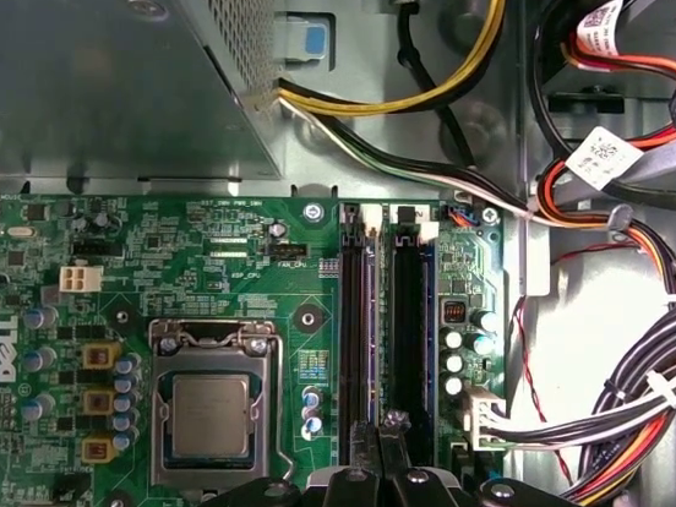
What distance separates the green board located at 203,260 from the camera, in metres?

0.198

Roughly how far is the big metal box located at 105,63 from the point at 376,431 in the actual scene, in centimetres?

11.5

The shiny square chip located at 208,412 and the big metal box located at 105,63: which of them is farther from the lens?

shiny square chip

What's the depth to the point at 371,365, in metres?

0.191

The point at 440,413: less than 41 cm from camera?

Yes.

